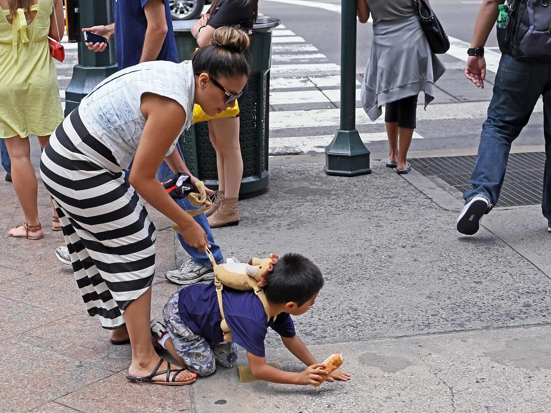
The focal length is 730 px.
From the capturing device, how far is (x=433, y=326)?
11.1 feet

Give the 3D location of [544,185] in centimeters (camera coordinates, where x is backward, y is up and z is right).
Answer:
(-452, 13, 167)

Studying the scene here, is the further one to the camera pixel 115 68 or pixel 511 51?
pixel 115 68

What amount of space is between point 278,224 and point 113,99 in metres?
2.21

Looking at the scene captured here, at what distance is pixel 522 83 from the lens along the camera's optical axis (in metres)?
4.22

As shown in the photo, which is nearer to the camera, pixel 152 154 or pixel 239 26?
pixel 152 154

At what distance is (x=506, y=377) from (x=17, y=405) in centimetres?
192

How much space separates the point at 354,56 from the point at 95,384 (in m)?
3.80

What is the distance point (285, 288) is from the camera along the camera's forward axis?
8.90ft

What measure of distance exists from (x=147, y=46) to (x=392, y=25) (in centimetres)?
231

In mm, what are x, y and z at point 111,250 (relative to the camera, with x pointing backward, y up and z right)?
(-2876, -173, -643)

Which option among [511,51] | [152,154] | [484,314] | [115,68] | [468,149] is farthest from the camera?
[468,149]

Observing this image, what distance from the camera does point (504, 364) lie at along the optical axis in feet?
9.92

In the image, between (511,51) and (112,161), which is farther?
(511,51)

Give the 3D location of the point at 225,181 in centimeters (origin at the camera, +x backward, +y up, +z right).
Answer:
(-481, 16, -33)

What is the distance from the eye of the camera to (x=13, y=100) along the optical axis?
15.1 feet

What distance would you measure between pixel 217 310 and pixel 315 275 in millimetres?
442

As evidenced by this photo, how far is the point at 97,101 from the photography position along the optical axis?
2812 mm

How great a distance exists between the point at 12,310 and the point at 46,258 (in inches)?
29.5

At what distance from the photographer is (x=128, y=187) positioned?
291 centimetres

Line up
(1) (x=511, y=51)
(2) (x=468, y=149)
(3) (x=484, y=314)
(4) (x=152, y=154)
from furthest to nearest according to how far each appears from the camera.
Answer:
(2) (x=468, y=149)
(1) (x=511, y=51)
(3) (x=484, y=314)
(4) (x=152, y=154)

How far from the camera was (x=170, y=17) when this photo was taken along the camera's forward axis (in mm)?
4347

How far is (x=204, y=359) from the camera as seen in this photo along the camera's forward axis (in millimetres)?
2982
